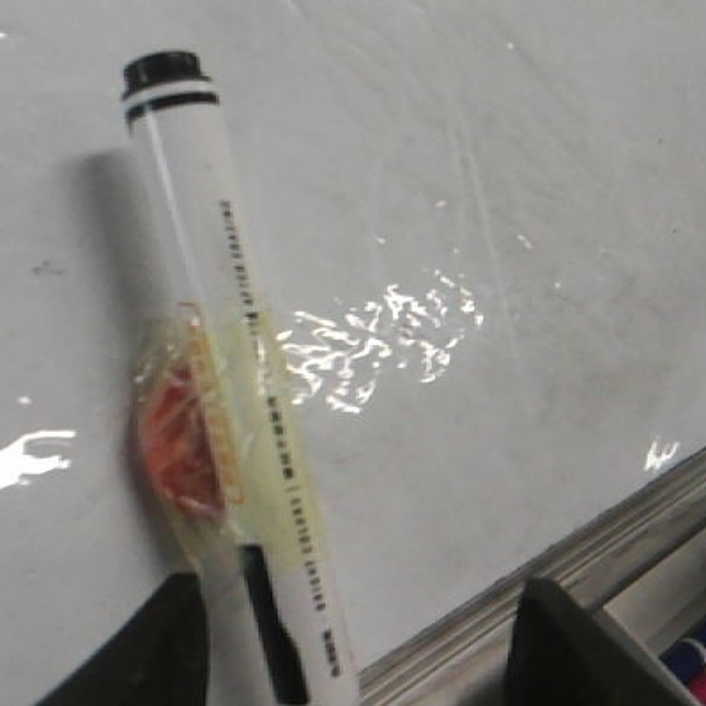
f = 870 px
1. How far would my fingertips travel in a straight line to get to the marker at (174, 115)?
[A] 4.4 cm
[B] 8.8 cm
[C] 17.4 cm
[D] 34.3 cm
[B]
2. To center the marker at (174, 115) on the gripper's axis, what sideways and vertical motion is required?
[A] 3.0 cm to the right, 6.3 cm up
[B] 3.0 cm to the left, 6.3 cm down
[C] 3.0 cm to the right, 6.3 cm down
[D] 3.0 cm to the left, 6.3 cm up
[D]
